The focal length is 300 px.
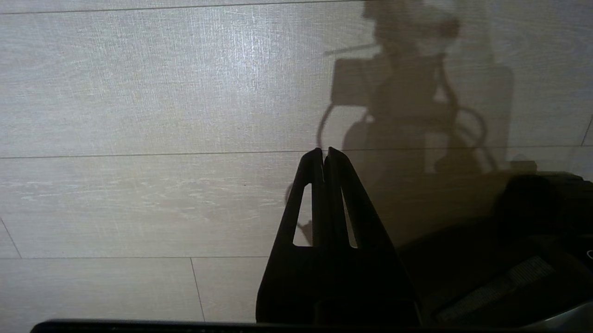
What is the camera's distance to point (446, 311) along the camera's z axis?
311mm

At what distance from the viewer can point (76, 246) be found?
53.5cm

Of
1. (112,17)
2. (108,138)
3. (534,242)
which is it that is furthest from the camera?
(108,138)

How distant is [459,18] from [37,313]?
35.96 inches

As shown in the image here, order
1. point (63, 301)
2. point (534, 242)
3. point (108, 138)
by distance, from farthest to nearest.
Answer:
point (63, 301)
point (108, 138)
point (534, 242)

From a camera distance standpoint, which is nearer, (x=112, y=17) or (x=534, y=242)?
(x=534, y=242)

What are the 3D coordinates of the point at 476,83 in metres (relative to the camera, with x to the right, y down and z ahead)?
(0.238, -0.112, 0.403)

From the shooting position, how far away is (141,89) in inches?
16.38

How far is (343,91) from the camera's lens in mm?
412

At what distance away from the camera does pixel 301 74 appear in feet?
1.325

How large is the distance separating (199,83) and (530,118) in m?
0.461

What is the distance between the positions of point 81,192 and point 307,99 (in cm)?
39.5

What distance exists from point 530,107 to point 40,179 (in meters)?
0.744

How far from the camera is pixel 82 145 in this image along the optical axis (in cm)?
45.4

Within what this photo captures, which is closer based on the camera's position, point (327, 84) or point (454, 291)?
point (454, 291)

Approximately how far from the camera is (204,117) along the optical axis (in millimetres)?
430

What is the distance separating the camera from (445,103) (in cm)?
41.5

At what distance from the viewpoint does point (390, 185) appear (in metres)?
0.466

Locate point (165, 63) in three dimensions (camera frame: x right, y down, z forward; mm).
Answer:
(-176, -139, 402)

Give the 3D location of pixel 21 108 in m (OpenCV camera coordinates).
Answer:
(-0.401, -0.085, 0.435)

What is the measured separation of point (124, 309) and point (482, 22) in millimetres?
771

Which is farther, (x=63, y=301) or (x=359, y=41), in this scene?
(x=63, y=301)

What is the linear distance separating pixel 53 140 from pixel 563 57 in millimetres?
719
